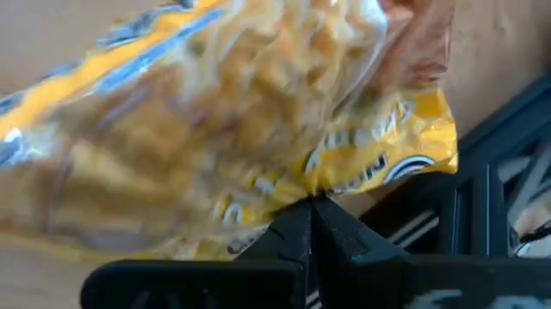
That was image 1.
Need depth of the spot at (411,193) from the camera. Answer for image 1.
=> 13.7 cm.
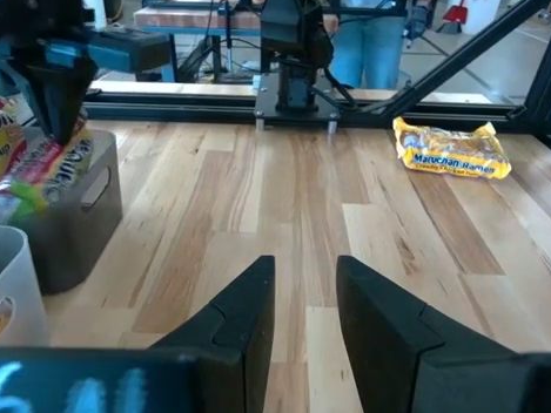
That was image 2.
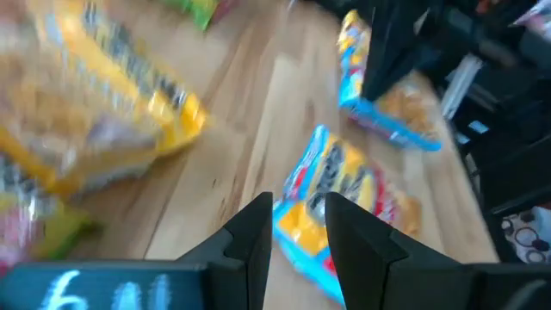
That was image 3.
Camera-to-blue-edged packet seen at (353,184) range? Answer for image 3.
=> 20.8 cm.
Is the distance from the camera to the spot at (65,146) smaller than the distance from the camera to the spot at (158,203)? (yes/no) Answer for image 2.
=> Yes.
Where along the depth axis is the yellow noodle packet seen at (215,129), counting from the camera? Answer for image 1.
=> 6.0 cm.
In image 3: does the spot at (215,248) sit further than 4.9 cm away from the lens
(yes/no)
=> Yes.
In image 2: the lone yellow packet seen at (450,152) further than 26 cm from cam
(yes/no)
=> Yes.
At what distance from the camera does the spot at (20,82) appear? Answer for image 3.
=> 13.7 cm.
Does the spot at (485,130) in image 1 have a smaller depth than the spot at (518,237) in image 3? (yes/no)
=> Yes.
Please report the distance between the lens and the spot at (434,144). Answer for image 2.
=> 45.6 cm.
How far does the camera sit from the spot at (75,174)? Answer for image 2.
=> 29.2 cm.
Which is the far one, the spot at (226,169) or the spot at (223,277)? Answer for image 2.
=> The spot at (226,169).
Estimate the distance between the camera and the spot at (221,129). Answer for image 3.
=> 22.7 cm.
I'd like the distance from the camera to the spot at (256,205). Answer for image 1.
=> 8.3 cm.
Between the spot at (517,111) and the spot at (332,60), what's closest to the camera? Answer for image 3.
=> The spot at (332,60).
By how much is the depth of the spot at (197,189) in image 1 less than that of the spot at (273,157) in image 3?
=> 16.9 cm.
